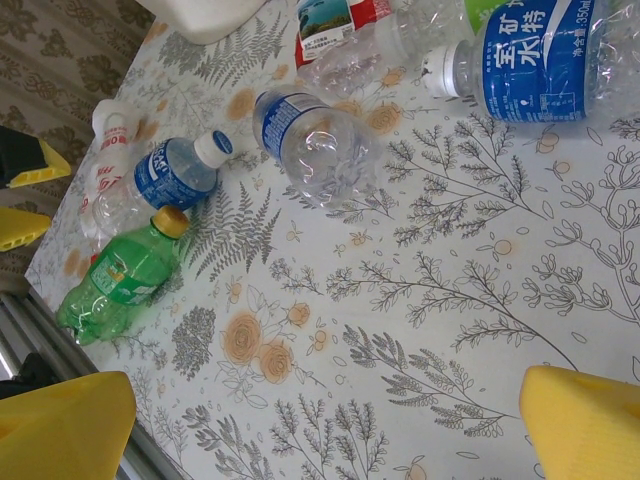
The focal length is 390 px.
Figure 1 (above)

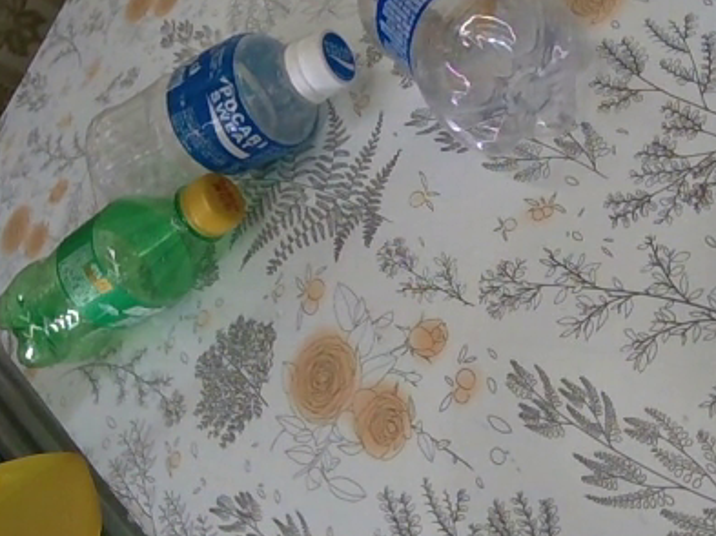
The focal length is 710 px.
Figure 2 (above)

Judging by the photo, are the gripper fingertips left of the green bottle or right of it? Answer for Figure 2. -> right
